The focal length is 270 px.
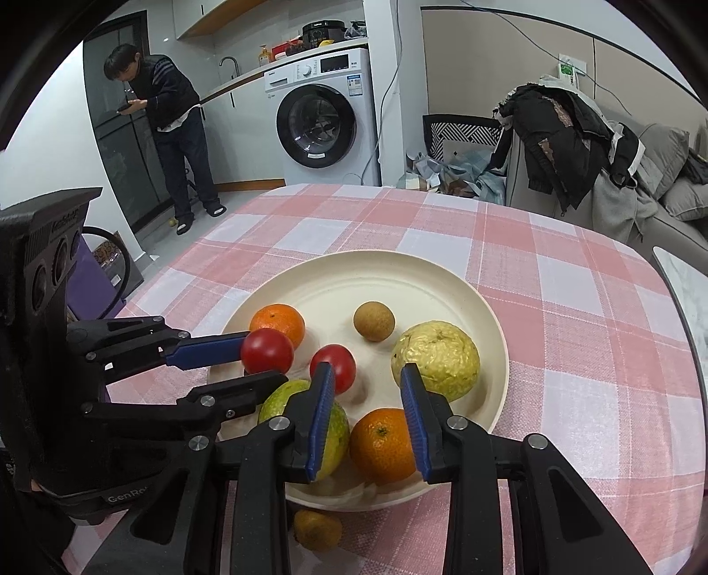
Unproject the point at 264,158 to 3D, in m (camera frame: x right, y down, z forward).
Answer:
(-0.673, -0.974, 1.506)

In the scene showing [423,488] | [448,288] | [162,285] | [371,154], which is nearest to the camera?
[423,488]

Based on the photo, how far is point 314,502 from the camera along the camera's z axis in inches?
3.96

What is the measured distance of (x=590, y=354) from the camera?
16.0cm

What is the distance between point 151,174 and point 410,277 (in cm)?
250.1

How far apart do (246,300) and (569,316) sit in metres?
0.27

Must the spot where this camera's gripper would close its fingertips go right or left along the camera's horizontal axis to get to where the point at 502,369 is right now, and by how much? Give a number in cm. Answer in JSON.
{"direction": "right", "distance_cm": 7.8}

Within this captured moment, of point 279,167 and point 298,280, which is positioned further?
point 279,167

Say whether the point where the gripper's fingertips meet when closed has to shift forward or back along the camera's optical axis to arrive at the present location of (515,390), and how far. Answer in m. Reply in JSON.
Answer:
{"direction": "forward", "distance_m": 0.026}

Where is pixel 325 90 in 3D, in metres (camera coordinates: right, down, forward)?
(-0.192, -0.998, 0.946)

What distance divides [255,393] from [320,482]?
0.06 m

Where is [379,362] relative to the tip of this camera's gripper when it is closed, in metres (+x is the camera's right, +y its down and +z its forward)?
(0.008, 0.001, 0.051)

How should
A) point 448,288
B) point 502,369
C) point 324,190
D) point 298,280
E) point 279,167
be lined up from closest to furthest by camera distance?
1. point 502,369
2. point 448,288
3. point 298,280
4. point 324,190
5. point 279,167

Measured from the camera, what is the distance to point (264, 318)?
176 mm

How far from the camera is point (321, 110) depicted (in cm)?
123.1

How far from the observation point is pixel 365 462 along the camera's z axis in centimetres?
11.2

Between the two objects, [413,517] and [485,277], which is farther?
[485,277]

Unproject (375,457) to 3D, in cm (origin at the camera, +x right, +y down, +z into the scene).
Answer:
(0.4, 6.9, 11.0)

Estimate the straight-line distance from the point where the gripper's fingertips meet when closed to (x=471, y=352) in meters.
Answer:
0.05

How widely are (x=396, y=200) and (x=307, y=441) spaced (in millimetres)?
349

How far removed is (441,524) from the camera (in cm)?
10.5

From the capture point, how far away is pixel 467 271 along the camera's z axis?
241 mm

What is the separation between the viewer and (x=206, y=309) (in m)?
0.24

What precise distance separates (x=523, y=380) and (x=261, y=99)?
178.6cm

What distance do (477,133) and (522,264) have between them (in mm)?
1506

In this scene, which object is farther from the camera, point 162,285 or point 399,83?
point 399,83

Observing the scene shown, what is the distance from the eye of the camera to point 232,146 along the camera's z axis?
4.963 feet
